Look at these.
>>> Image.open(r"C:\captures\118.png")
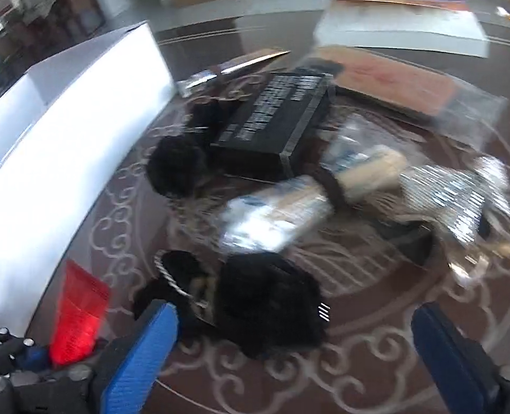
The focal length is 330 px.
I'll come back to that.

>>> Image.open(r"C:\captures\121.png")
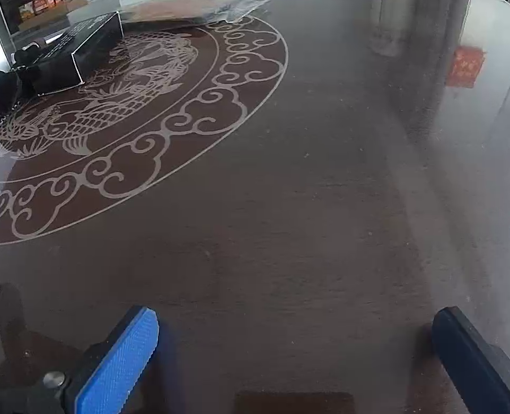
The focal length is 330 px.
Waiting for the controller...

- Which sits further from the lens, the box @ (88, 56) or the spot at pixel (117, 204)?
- the box @ (88, 56)
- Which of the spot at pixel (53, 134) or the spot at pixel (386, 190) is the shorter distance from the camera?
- the spot at pixel (386, 190)
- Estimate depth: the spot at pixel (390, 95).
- 202 millimeters
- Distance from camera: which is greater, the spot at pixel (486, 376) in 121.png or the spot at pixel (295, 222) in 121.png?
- the spot at pixel (295, 222) in 121.png
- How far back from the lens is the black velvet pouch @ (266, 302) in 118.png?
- 154 millimeters
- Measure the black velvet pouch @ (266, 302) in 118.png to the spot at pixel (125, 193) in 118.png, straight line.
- 191 millimeters
